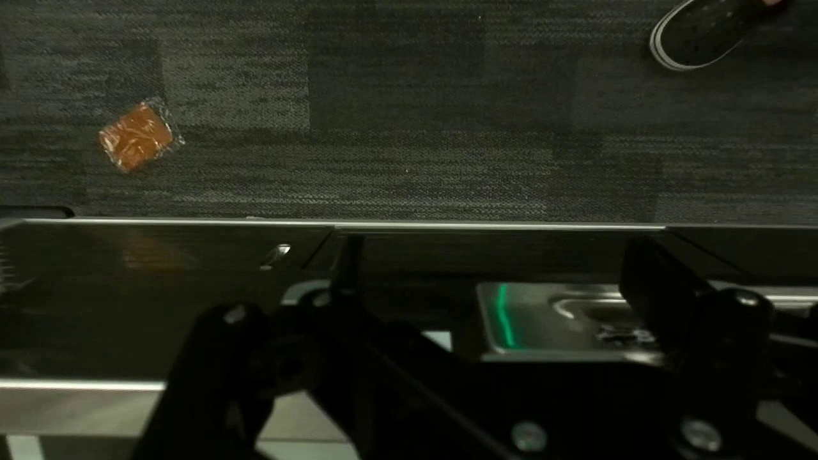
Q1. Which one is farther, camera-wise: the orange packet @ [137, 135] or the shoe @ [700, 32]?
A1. Of the orange packet @ [137, 135] and the shoe @ [700, 32], the one sitting further away is the orange packet.

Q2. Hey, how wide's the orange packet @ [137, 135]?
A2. The breadth of the orange packet @ [137, 135] is about 10.9 centimeters.

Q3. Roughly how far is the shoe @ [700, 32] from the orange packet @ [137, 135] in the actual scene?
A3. The real-world distance between the shoe @ [700, 32] and the orange packet @ [137, 135] is approximately 111.0 centimeters.

